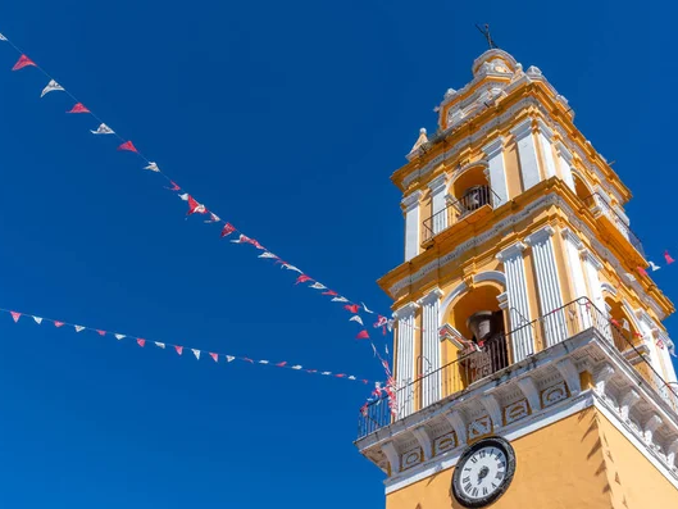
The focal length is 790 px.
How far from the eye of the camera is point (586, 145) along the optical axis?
18.4 metres

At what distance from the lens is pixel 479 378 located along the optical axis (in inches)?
507

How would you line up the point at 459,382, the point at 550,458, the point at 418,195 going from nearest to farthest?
1. the point at 550,458
2. the point at 459,382
3. the point at 418,195

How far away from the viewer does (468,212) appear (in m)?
16.0

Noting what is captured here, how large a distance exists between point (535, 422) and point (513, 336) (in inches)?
67.5

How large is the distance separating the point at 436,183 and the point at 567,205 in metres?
3.85

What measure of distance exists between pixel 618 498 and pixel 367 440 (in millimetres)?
4233

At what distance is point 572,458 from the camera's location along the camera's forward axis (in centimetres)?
1024

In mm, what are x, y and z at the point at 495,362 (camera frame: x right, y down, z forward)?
(2574, 1770, 12965)

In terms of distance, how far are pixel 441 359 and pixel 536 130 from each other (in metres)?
5.60

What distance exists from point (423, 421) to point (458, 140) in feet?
25.6

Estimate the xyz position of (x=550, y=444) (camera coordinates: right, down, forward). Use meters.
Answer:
(2.84, 2.55, 10.59)

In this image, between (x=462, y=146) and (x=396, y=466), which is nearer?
(x=396, y=466)

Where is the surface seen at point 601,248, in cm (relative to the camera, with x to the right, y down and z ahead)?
(489, -12, 1465)

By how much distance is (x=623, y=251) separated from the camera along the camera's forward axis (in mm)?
15324

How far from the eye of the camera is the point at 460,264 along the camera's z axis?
575 inches

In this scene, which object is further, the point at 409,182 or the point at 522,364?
the point at 409,182

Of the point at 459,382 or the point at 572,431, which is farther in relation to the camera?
the point at 459,382

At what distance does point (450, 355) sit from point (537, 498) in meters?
3.61

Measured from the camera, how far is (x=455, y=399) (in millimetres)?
11888

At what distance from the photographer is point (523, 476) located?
34.8 ft

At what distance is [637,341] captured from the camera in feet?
47.2

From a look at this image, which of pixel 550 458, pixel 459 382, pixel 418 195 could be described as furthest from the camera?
pixel 418 195
